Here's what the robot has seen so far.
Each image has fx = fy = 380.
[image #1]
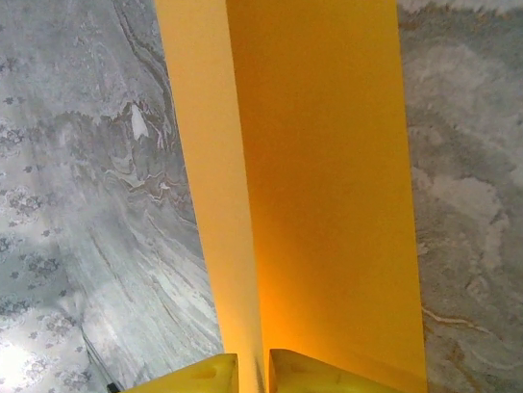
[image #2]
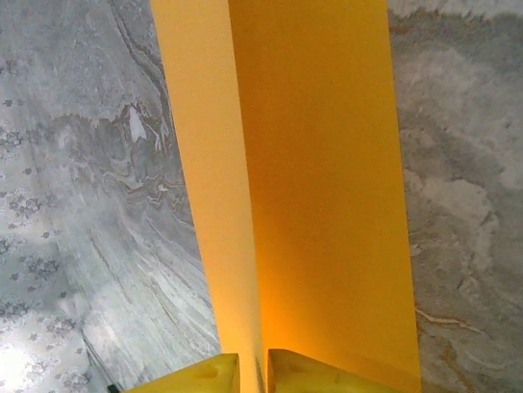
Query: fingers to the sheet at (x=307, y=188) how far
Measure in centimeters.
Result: That's about 4.6cm.
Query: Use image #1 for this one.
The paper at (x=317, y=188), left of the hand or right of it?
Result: Looks like right.
